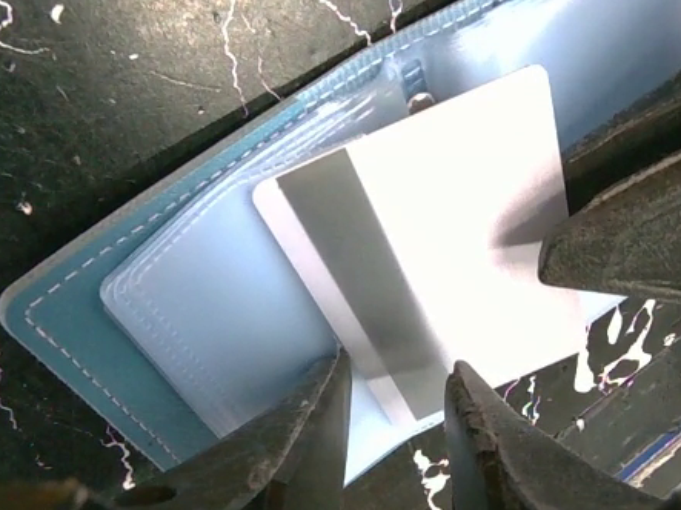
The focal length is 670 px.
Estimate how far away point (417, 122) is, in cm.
11.6
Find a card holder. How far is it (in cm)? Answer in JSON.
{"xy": [166, 314], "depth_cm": 12.0}
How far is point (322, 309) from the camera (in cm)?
13.7
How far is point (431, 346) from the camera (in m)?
0.152
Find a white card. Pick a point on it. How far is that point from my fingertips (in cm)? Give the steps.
Where the fingertips would meet: pixel (390, 365), depth ~ 14.9 cm
White card: pixel (411, 218), depth ~ 12.8 cm
Forward = object depth - fingertip depth = 12.8 - 14.9 = -2.1 cm
Right of the fingertips ~ 0.4 cm
Down from the fingertips ~ -3.1 cm
Straight-line distance = sqrt(forward**2 + right**2 + down**2) = sqrt((-2.1)**2 + 0.4**2 + (-3.1)**2) = 3.8 cm
